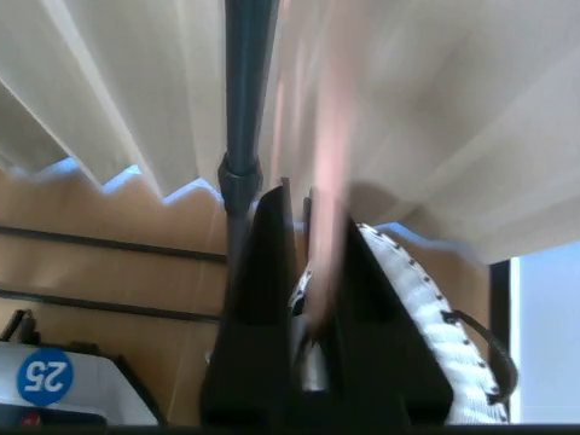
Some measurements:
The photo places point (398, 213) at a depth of 1.06 meters.
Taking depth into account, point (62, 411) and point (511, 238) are 1.05 meters apart.
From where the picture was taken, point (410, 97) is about 0.60 meters away.
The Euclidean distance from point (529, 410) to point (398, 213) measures 0.54 meters.
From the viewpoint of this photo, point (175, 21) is 0.46 meters away.
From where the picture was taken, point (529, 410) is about 0.91 meters away.
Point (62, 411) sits 0.67 meters from the camera.
